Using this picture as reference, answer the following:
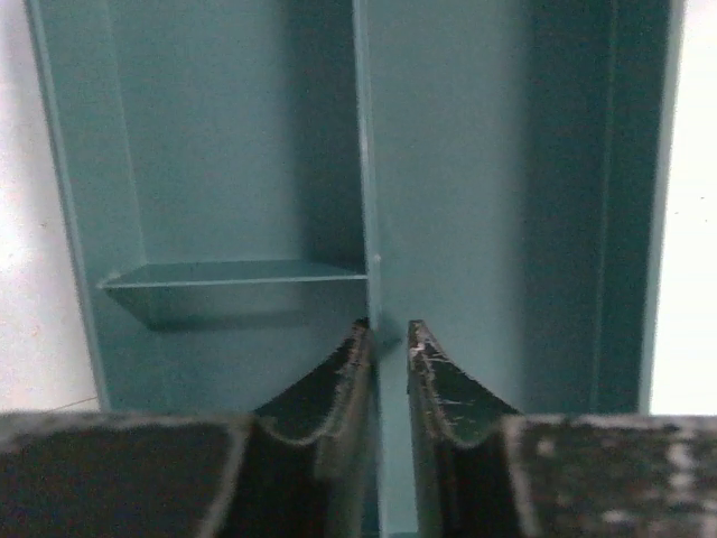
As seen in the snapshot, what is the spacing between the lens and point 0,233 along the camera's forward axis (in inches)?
6.33

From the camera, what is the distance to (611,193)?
0.463 feet

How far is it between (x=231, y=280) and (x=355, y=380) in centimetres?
5.8

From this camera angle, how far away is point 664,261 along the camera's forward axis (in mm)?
149

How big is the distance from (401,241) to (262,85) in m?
0.06

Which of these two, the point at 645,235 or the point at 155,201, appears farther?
the point at 155,201

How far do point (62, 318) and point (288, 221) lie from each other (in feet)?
0.27

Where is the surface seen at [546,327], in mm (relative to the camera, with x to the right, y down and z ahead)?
(61, 19, 153)

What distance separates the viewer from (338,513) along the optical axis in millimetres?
61

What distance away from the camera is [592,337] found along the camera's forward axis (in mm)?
152

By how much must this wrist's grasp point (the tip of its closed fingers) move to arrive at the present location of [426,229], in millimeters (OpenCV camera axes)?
(11, -32, 0)

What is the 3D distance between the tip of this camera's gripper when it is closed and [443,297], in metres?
0.02

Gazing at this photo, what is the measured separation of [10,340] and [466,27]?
177 millimetres

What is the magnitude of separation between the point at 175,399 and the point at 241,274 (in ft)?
0.18

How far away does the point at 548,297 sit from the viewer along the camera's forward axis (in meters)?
0.15

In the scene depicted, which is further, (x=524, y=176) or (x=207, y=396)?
(x=207, y=396)

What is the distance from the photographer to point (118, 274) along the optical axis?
0.15 metres

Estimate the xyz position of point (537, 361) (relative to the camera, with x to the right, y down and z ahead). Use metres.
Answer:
(0.059, 0.031, 0.155)

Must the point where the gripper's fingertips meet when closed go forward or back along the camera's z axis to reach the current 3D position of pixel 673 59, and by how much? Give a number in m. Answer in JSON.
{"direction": "back", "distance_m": 0.027}

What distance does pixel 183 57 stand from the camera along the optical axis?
5.68 inches

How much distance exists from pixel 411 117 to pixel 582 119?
0.167 ft

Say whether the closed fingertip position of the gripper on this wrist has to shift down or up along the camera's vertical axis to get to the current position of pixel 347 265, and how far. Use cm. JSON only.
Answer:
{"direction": "up", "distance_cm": 2.0}

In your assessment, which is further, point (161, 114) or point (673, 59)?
point (161, 114)

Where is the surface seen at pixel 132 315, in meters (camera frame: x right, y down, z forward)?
(-0.070, 0.014, 0.155)

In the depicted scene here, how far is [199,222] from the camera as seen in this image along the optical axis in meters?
0.15
